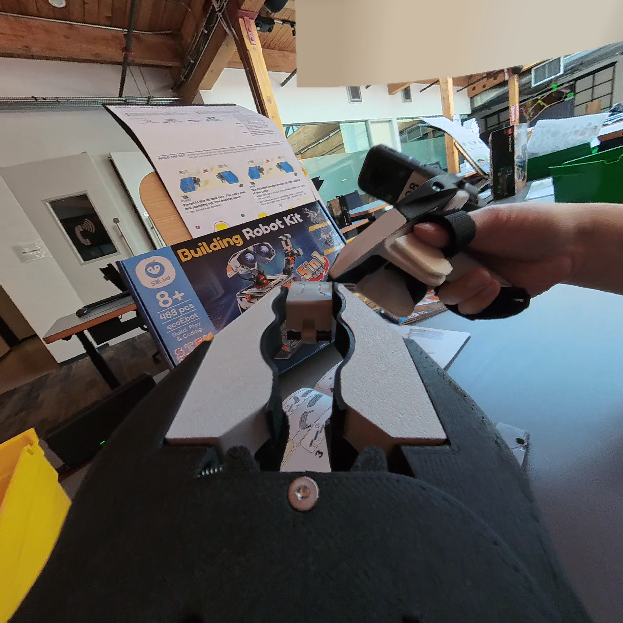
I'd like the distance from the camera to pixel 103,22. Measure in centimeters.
291.2 cm.
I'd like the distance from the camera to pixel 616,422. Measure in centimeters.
19.6 cm.
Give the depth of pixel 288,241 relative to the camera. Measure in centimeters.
41.1 cm.
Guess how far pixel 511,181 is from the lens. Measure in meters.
1.082 m.
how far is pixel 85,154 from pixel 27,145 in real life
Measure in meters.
0.538 m.
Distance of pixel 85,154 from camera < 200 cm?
Nope.
